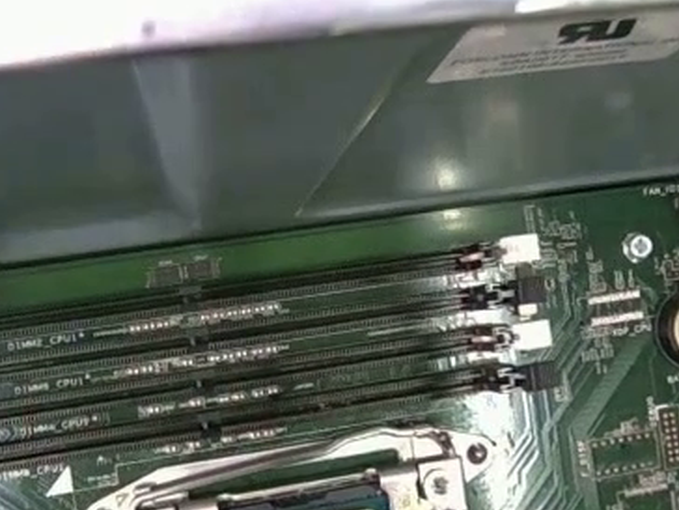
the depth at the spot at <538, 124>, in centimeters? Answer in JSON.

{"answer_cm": 11.8}

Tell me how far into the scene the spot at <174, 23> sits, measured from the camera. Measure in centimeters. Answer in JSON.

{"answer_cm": 3.5}

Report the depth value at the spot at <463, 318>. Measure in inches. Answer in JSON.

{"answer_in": 7.4}

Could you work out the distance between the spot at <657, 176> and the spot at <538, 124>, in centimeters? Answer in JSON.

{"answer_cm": 9.8}

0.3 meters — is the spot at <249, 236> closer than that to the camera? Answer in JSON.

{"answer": true}

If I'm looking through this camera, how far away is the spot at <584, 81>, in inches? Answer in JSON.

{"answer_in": 3.9}

